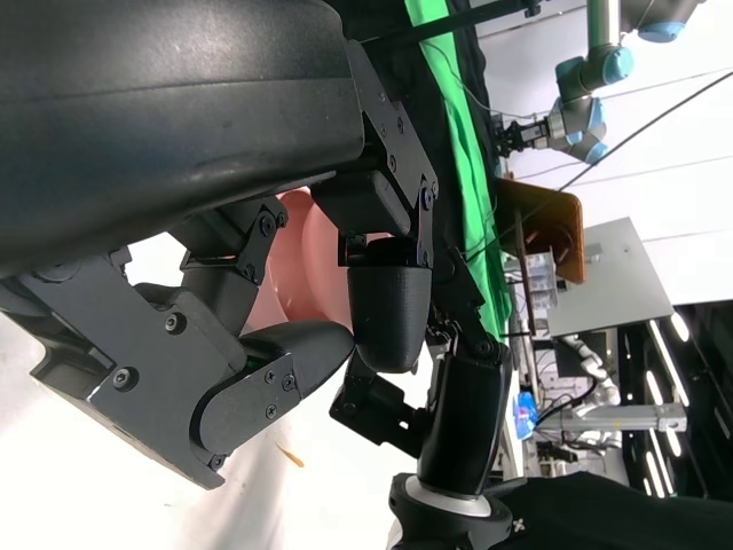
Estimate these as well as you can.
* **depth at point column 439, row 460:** 26.0 cm
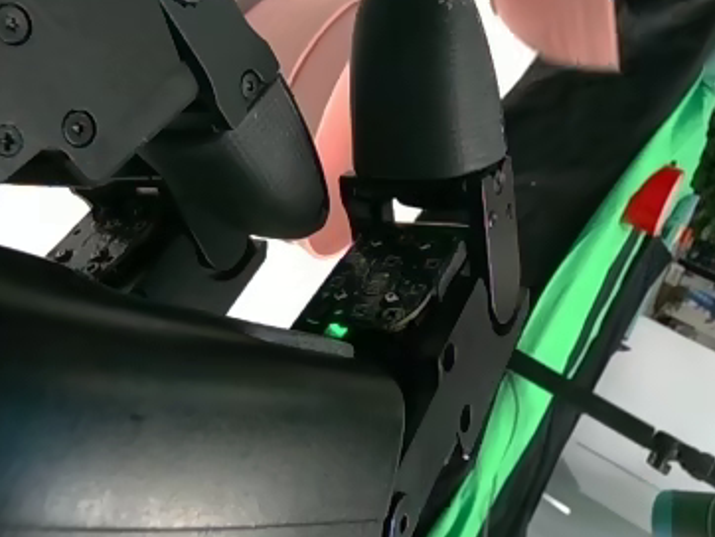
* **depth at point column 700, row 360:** 176.4 cm
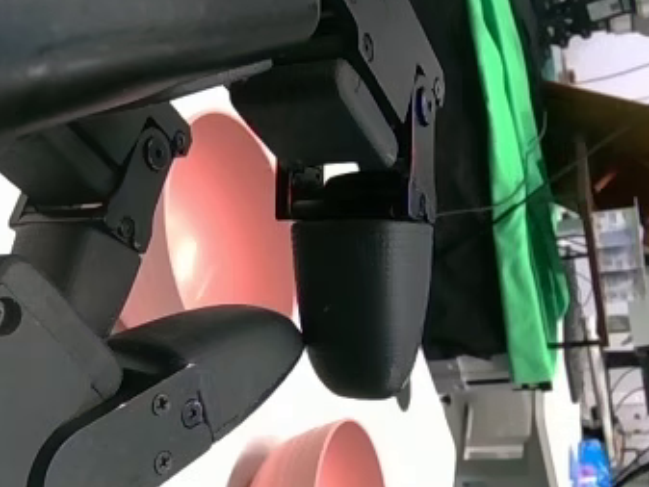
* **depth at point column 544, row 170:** 114.9 cm
